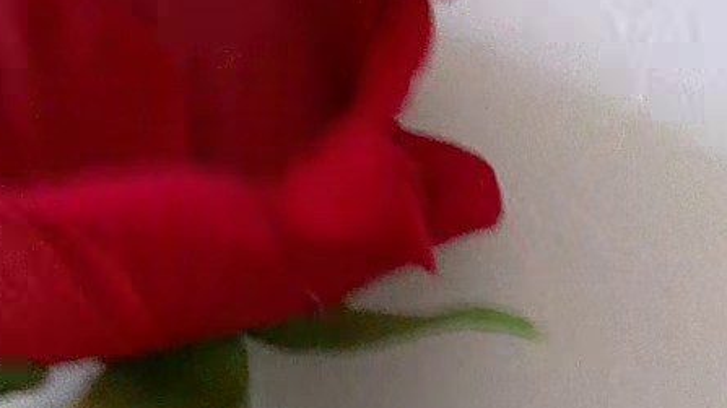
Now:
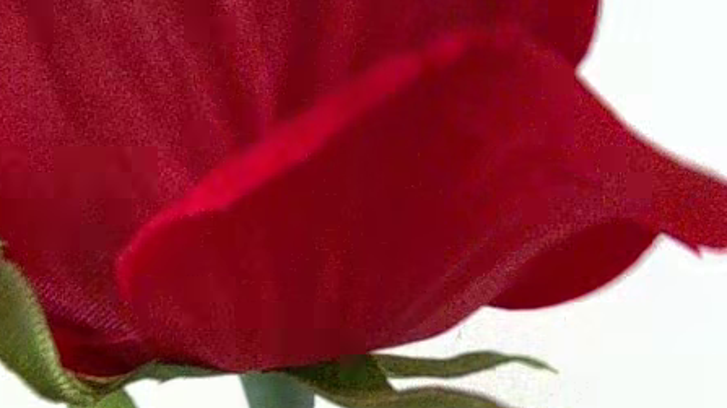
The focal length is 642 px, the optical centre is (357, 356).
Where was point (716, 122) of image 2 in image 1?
out of view
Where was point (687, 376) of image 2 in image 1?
out of view
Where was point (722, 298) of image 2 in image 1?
out of view
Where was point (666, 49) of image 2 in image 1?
out of view
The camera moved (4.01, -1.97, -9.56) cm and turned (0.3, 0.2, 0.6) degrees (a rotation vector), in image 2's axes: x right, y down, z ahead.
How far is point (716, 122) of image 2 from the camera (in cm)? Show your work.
In image 1: out of view, so can't triangulate
Depth by eye ≈ 20.0 cm
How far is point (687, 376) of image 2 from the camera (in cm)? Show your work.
In image 1: out of view, so can't triangulate
Depth by eye ≈ 20.1 cm
